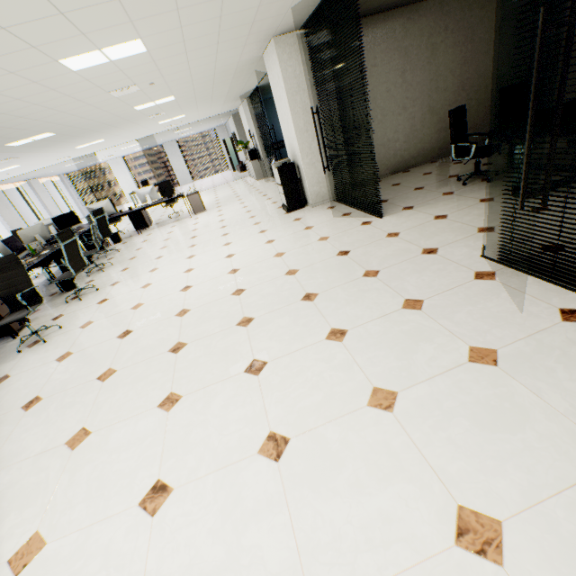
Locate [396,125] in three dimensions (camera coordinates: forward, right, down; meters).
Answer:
(6.49, 2.44, -3.66)

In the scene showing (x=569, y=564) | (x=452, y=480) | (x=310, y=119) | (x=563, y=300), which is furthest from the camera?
(x=310, y=119)

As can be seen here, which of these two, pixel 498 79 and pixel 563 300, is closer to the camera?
pixel 563 300

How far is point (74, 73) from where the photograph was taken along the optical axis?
3.84m

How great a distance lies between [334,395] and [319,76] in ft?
19.0

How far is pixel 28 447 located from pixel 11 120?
5575 millimetres

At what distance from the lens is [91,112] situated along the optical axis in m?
6.05

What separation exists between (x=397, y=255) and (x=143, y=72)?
4.93 metres

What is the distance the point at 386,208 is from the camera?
197 inches

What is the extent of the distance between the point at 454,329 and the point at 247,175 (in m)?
15.4

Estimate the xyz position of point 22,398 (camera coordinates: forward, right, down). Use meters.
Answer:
(3.00, -2.76, 1.15)

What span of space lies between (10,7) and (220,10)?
2069mm

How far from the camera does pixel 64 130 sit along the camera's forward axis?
690cm

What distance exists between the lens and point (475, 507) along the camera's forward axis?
1.28 meters

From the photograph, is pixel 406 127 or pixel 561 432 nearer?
pixel 561 432

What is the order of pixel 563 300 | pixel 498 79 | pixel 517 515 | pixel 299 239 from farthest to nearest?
1. pixel 498 79
2. pixel 299 239
3. pixel 563 300
4. pixel 517 515

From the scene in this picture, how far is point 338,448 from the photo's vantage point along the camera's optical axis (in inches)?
65.6

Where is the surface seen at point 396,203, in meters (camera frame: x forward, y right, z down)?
(5.05, 1.90, -1.48)

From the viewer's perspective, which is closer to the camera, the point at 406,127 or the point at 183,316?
the point at 183,316

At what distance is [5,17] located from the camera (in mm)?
2342

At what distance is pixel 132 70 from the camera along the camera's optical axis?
4422 millimetres

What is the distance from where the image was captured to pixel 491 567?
3.66 feet

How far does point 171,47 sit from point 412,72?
492 cm
